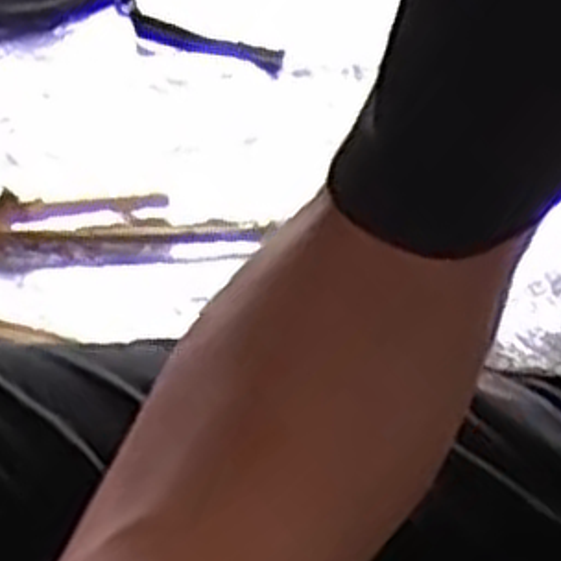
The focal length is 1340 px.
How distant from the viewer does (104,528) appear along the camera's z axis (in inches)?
13.78

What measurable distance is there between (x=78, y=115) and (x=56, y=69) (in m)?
0.09

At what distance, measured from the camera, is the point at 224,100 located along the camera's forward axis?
3.750ft

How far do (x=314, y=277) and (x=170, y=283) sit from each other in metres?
0.52

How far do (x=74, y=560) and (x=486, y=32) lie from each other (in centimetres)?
19.1

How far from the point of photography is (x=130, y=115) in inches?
44.28

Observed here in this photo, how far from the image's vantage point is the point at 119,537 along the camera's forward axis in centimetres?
34.3

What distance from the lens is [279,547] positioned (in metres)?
0.36

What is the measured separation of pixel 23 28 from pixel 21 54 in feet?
0.20

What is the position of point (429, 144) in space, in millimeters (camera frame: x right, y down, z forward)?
(44, -40, 403)

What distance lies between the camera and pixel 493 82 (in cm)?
40.4

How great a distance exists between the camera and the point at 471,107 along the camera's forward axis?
1.323 ft

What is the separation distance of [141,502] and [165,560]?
0.02 meters

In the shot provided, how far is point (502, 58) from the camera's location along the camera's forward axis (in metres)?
0.40

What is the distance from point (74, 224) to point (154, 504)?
2.045 ft

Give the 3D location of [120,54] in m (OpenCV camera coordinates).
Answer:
(-0.144, -0.202, 1.215)

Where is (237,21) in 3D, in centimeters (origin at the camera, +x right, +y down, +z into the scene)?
(-5.2, -30.1, 158.9)

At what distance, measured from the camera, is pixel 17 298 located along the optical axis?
89.8 centimetres
